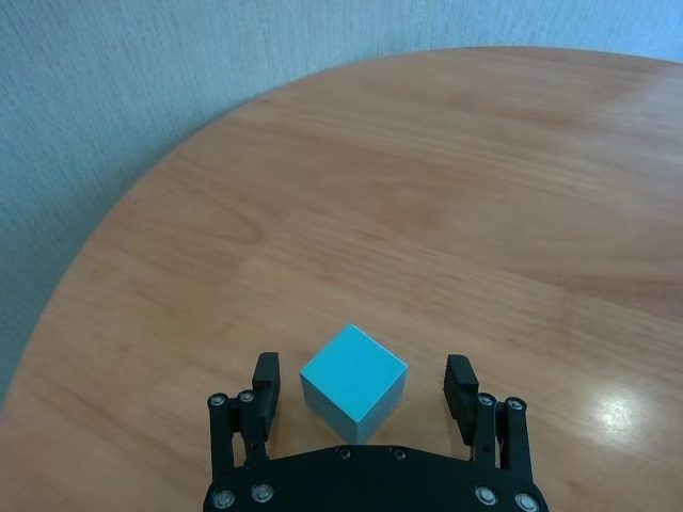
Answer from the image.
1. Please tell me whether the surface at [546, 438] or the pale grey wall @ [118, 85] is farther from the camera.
the pale grey wall @ [118, 85]
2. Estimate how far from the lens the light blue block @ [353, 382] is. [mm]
156mm
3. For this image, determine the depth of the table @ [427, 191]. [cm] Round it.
27cm
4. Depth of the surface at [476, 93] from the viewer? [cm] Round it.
35cm
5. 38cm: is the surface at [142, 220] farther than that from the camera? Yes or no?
no
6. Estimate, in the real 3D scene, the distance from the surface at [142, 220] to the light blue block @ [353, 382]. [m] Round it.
0.18m
